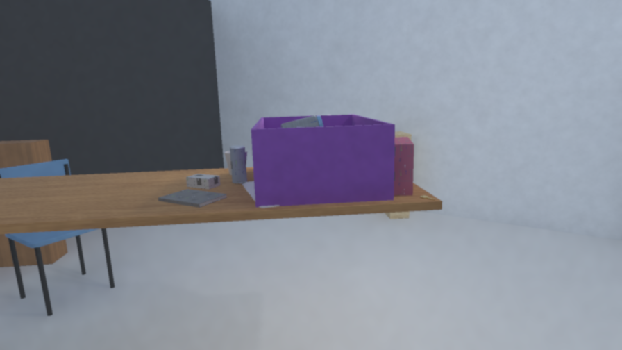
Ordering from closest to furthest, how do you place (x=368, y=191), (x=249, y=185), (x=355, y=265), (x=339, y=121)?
(x=368, y=191)
(x=249, y=185)
(x=339, y=121)
(x=355, y=265)

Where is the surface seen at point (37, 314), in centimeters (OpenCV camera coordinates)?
(-163.3, 83.2, 224.7)

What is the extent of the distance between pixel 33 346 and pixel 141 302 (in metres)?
0.558

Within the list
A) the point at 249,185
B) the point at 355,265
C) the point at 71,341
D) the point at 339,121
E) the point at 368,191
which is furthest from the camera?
the point at 355,265

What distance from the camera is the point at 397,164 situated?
1126 mm

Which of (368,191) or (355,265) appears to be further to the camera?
(355,265)

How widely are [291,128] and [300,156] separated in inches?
3.17

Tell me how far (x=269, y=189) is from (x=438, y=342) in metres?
1.381

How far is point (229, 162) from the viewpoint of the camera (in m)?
1.499

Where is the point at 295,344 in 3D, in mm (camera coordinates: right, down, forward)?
(-79, 858, 1908)

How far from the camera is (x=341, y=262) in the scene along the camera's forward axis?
2823mm

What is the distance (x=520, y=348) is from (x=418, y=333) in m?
0.481

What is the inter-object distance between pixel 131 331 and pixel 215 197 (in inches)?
54.52

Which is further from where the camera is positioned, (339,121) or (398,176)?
(339,121)

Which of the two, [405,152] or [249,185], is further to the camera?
[249,185]

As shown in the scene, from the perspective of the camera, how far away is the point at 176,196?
1.164m

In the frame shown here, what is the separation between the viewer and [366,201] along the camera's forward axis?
1.089m

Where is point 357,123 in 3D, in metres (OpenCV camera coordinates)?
(0.188, -0.208, 1.512)

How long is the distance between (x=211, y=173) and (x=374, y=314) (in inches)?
49.37

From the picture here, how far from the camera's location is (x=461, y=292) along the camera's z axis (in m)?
2.346

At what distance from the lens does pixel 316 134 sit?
103.9 centimetres

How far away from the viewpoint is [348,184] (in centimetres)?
107.6

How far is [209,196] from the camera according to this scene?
1153 mm
